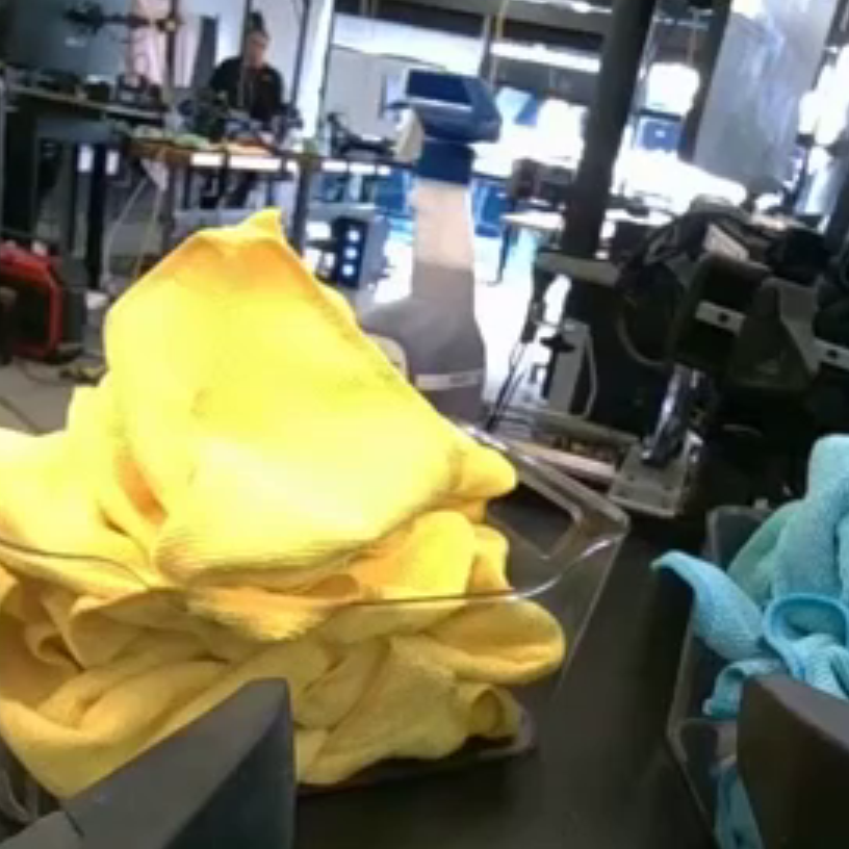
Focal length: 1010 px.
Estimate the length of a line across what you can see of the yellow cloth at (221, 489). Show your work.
True size ≈ 19.0 cm
Endpoints: (155, 269), (310, 783)
Apparent size = √((310 − 155)² + (783 − 269)²) = 537 px
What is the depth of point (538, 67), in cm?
422.3
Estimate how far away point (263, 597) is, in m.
0.312
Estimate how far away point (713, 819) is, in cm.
40.7
